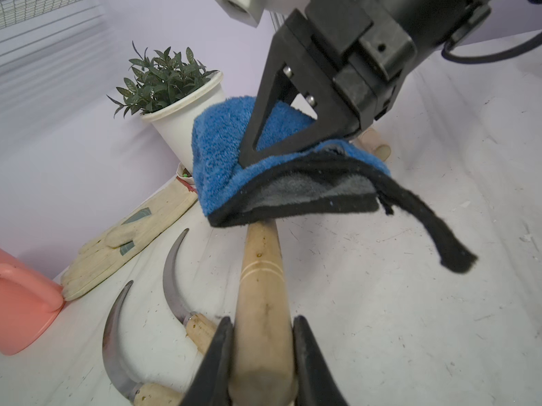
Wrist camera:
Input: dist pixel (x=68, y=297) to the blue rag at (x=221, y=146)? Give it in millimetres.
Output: 354
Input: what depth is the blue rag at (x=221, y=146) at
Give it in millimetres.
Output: 156
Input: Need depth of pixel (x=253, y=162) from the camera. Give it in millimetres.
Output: 158
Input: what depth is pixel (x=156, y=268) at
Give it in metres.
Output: 0.326
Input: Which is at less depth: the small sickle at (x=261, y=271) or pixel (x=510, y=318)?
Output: small sickle at (x=261, y=271)
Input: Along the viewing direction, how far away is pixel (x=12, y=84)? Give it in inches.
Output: 14.2
